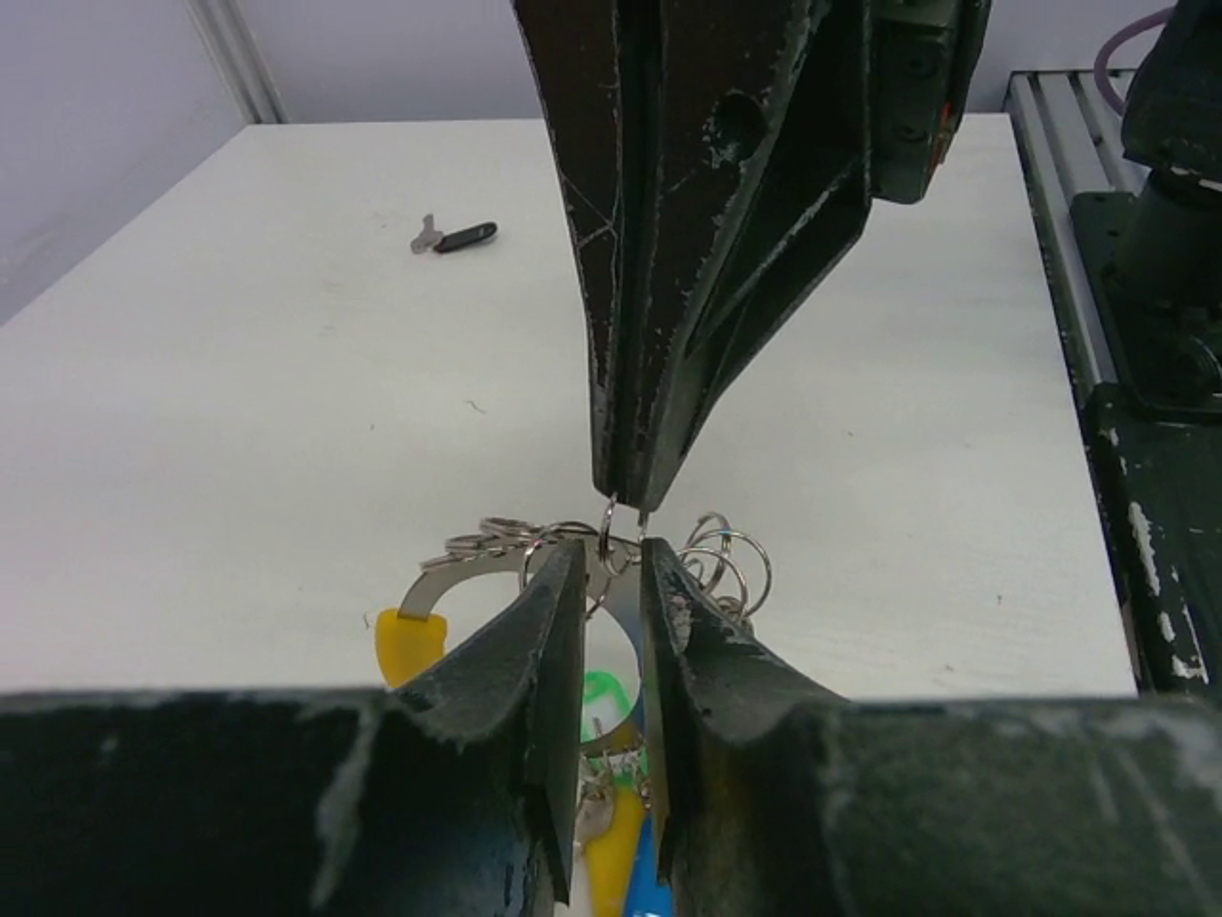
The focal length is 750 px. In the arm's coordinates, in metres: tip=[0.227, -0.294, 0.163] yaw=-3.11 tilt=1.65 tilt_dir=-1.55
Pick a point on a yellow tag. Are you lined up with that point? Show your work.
Yellow tag: at (608, 854)
Where the gripper would land, going straight down: (685, 814)
Offset right in the picture ~ -0.026 m
Offset up in the picture ~ -0.014 m
Picture right, in the arm's axes = (cos(yaw), sin(yaw)) = (cos(-3.11), sin(-3.11)) = (-1.000, -0.032)
Picture up, in the arm's axes = (-sin(yaw), cos(yaw)) = (0.032, -1.000)
Move = offset right * picture right + offset up * picture up = -0.026 * (-1.000, -0.032) + (-0.014) * (0.032, -1.000) = (0.026, 0.015) m
Target = tip + move = (0.227, -0.294) + (0.026, 0.015) = (0.253, -0.279) m
Distance to move = sqrt(0.026**2 + 0.015**2) = 0.030 m
Lined up (within 0.02 m)? 0.030 >= 0.02, so no
